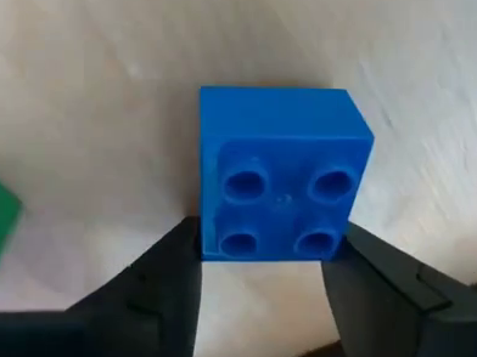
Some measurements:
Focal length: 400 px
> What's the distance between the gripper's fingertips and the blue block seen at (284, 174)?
My estimate: 3.7 cm.
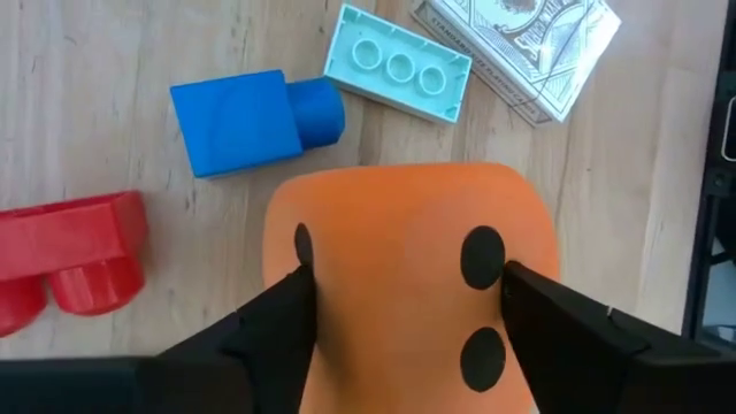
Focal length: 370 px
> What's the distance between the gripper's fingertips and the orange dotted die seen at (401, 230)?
My estimate: 2.8 cm.
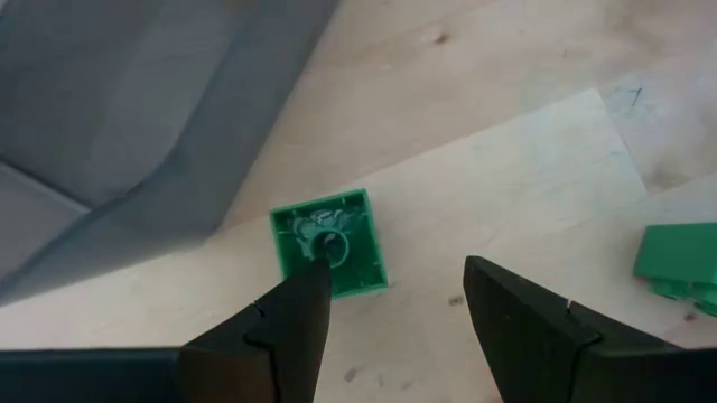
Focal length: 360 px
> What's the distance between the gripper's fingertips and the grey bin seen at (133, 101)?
My estimate: 11.5 cm.
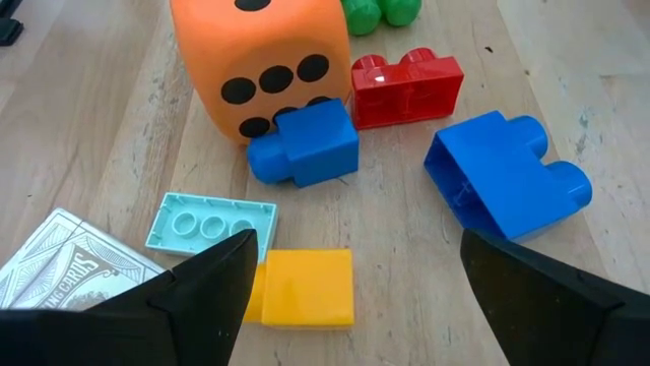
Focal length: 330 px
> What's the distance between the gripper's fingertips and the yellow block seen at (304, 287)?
My estimate: 4.2 cm.
